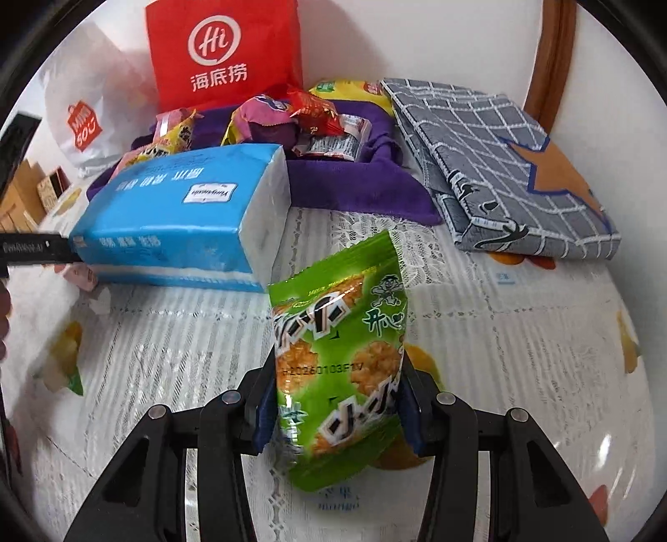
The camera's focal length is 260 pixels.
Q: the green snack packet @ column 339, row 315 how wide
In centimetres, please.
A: 4.3 centimeters
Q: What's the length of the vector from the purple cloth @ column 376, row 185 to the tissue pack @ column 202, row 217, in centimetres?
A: 11.9 centimeters
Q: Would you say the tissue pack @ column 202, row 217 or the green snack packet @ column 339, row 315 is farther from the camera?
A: the tissue pack
